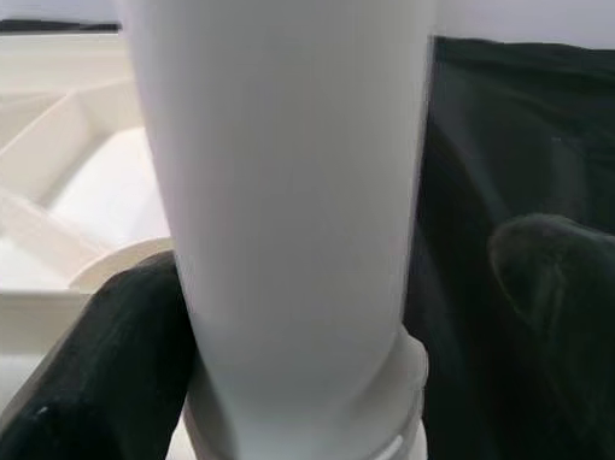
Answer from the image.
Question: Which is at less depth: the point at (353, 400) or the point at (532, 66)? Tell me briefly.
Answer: The point at (353, 400), I think.

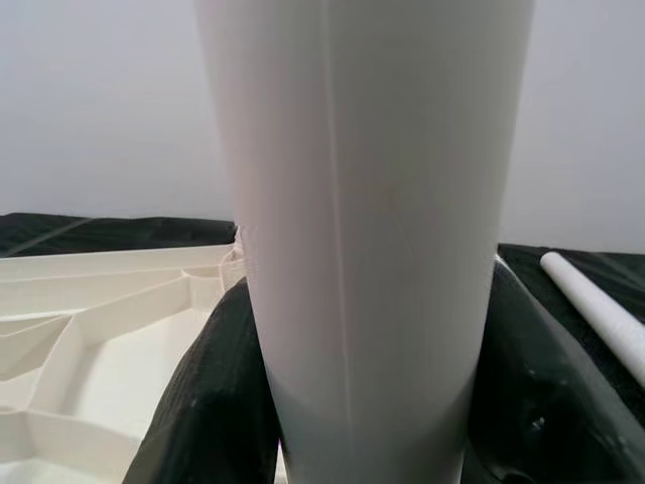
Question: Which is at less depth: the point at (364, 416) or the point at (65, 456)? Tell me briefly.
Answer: The point at (364, 416), I think.

